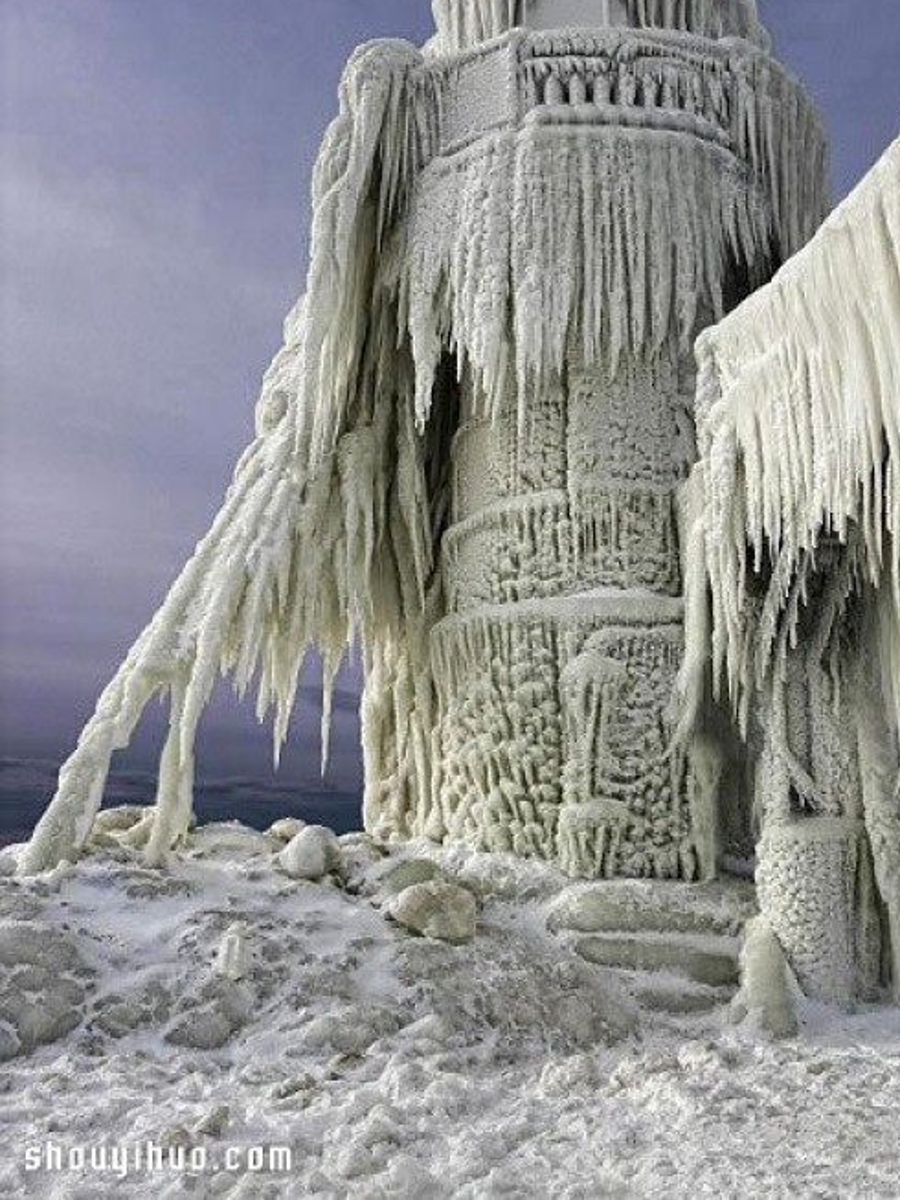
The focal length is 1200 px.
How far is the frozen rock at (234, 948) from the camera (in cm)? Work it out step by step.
Edge pixels: (243, 923), (226, 979)
Actual size ≈ 33.5 cm
Size in the image = √((243 − 226)² + (979 − 923)²) = 59 px
Distance from the camera = focal length × actual size / size in the image = 1200 × 33.5 / 59 = 681.4 cm
